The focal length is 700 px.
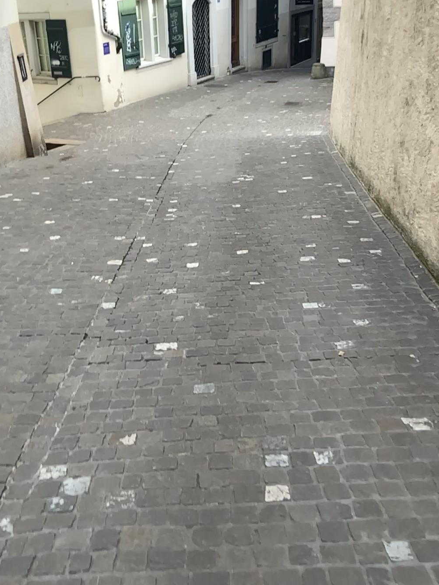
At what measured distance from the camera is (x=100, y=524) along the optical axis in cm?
244

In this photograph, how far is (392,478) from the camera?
2.60 m

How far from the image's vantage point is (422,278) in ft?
15.8

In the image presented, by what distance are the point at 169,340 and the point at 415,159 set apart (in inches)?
87.7

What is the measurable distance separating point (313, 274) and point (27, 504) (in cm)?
287

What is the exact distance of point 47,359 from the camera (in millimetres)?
3807

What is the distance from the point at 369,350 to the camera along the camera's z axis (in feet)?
12.2

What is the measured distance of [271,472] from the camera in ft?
8.79

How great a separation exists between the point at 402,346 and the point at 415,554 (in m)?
1.64

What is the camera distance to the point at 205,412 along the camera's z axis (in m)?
3.16

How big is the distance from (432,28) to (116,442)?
3256 mm

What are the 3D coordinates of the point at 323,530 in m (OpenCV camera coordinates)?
(0.33, 0.76, 2.34)

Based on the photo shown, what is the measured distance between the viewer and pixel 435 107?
176 inches

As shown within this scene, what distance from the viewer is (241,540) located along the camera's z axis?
7.61 ft

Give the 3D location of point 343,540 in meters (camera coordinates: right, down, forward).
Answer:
(0.39, 0.77, 2.29)

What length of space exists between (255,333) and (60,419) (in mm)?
1286

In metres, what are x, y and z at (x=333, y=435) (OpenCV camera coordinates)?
(0.46, 0.57, 2.90)
